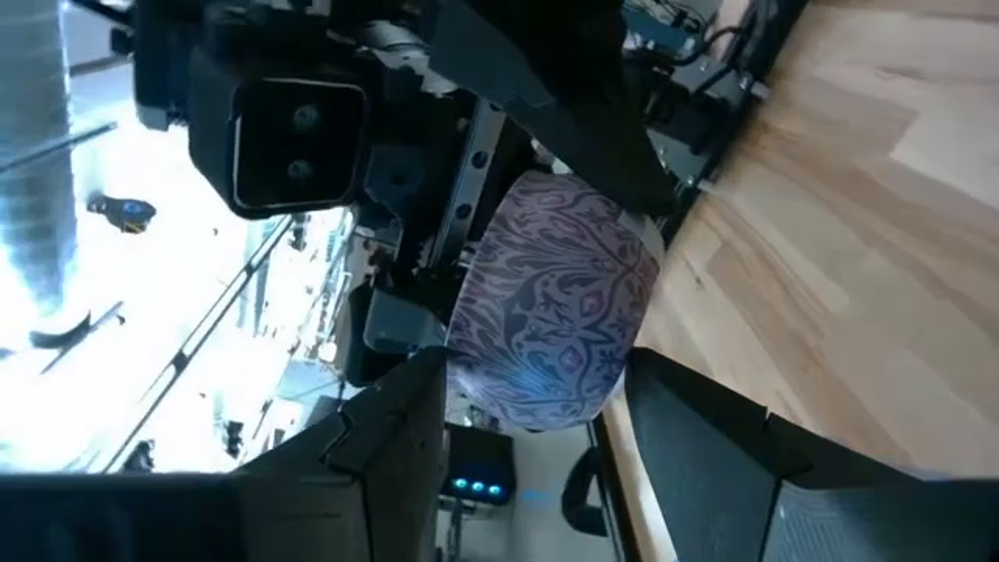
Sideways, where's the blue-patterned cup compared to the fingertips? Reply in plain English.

From here, 0.1 centimetres right.

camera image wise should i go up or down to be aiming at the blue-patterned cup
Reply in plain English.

Go up.

